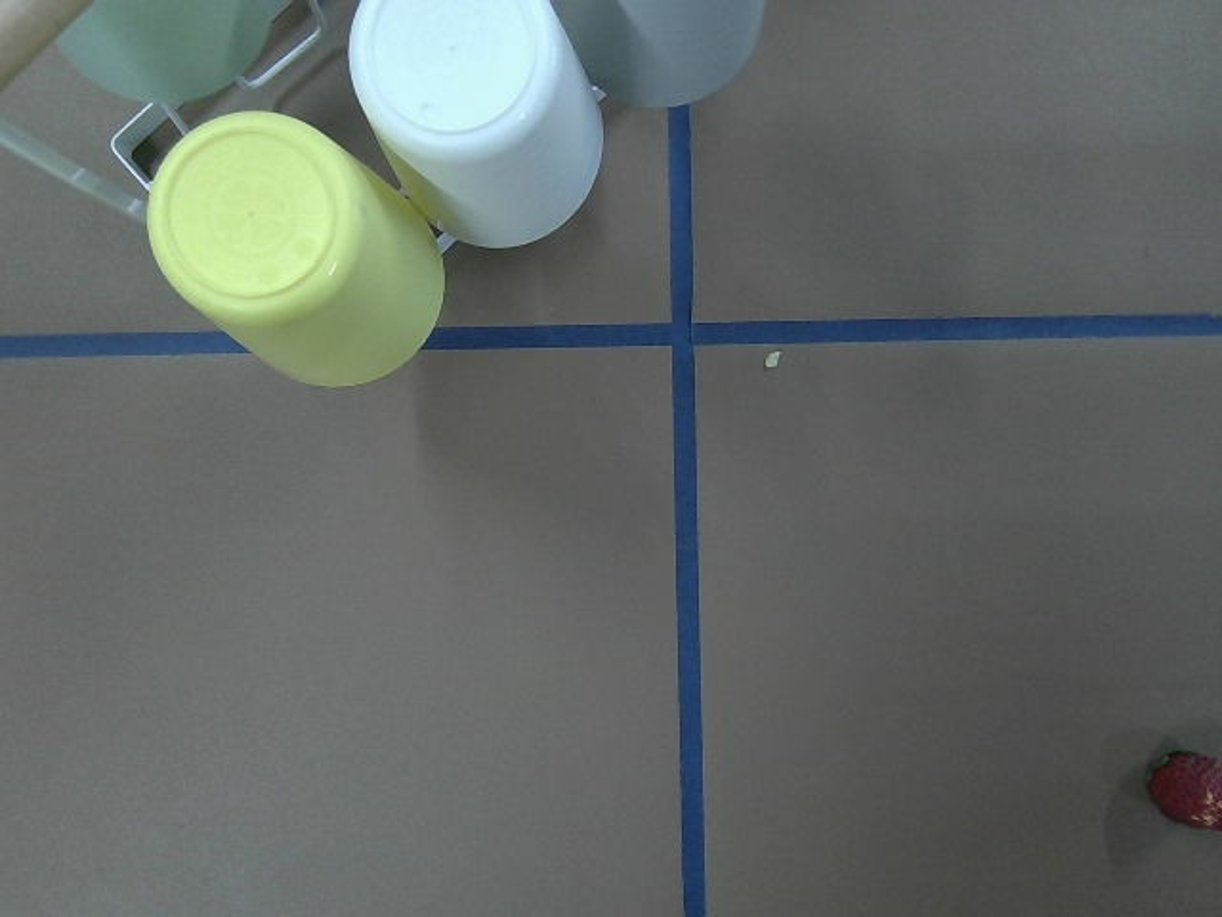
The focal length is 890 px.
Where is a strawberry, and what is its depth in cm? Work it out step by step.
Location: (1186, 782)
Endpoints: (1184, 751), (1184, 822)
Apparent span = 822 - 751 = 71 px
Physical span ≈ 2.8 cm
Distance from the camera = focal length · physical span / apparent span = 890 · 2.8 / 71 = 35.1 cm
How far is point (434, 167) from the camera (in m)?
0.246
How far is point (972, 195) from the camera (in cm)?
39.1
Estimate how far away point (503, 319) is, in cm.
39.1
